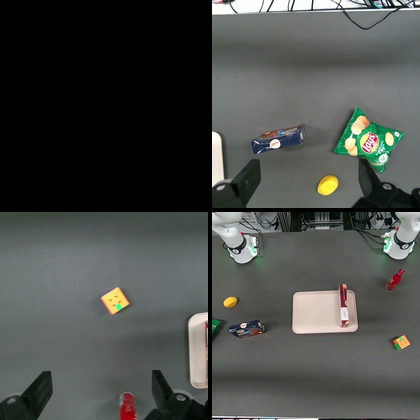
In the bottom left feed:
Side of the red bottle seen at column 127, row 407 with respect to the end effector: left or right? right
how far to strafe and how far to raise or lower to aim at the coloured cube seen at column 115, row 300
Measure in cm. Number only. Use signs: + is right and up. (+2.2, +4.1)
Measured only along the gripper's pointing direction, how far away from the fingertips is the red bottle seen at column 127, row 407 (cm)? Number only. 30.9
